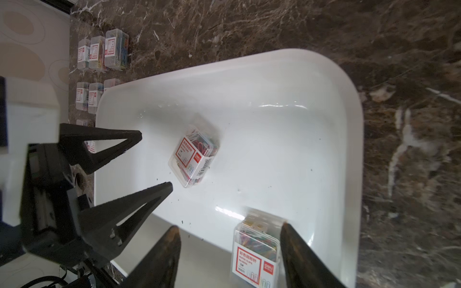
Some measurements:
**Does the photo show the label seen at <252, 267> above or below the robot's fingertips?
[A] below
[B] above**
[A] below

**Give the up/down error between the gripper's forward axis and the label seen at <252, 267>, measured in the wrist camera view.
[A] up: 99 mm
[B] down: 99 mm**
[B] down: 99 mm

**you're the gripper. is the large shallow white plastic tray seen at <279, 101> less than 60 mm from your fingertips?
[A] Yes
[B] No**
[B] No

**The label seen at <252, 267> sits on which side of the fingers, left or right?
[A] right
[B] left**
[A] right

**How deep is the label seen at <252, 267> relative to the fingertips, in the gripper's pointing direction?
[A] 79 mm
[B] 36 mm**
[B] 36 mm

